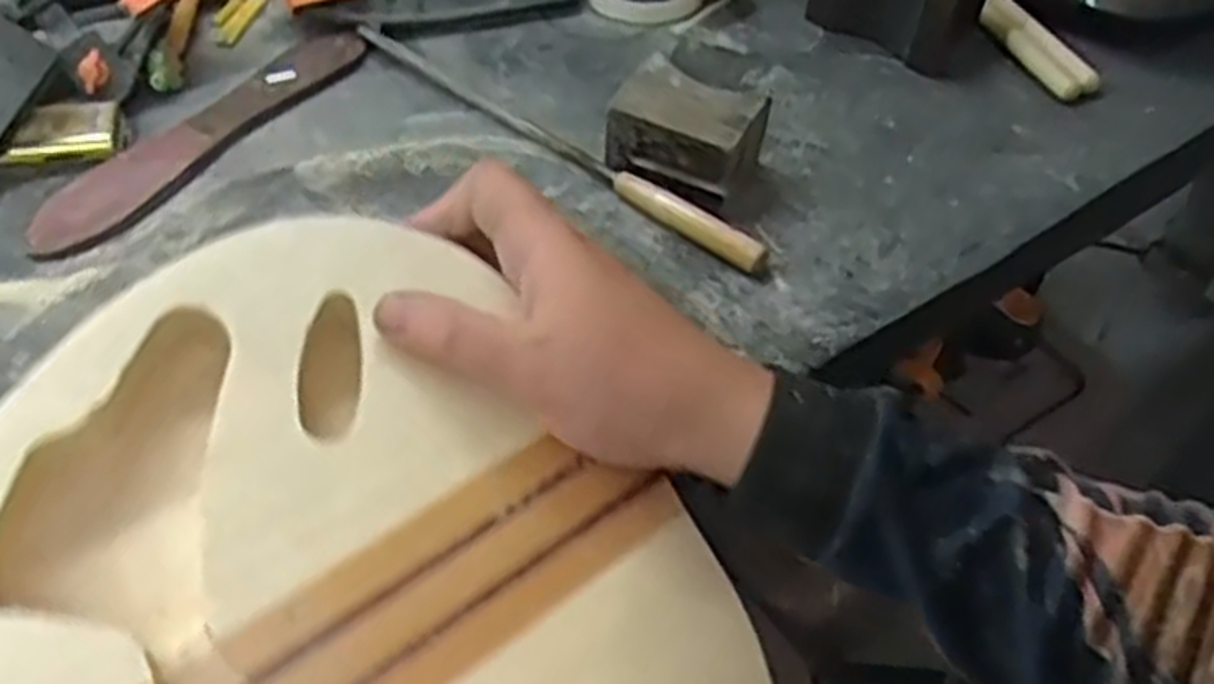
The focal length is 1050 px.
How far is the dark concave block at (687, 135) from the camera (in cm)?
56.3
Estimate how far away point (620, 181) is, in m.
0.573
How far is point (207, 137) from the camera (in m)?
0.577
